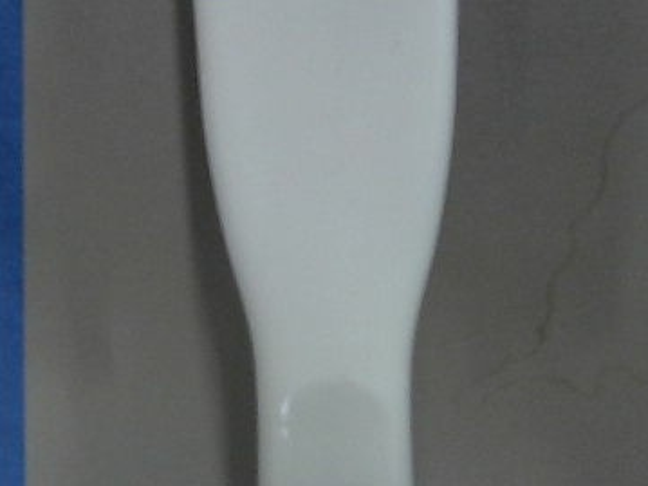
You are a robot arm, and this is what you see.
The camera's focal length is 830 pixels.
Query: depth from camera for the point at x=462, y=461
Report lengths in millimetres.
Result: 192 millimetres
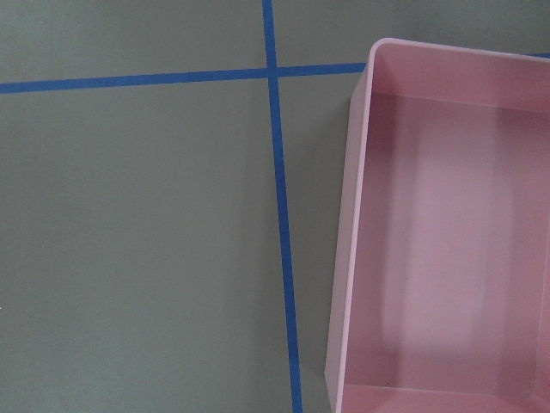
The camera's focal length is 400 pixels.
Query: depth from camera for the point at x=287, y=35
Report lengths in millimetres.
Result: 413 millimetres
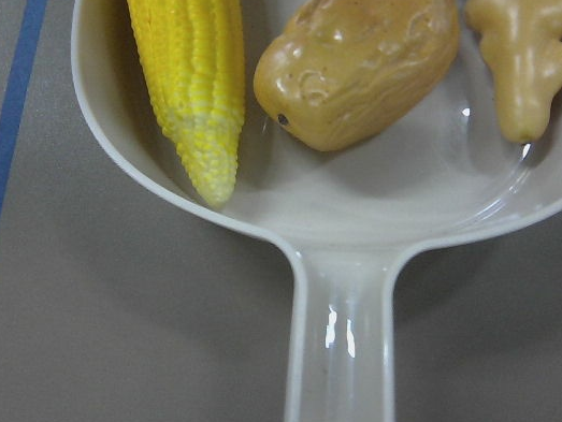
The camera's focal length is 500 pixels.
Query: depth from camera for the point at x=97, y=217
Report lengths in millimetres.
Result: 229 millimetres
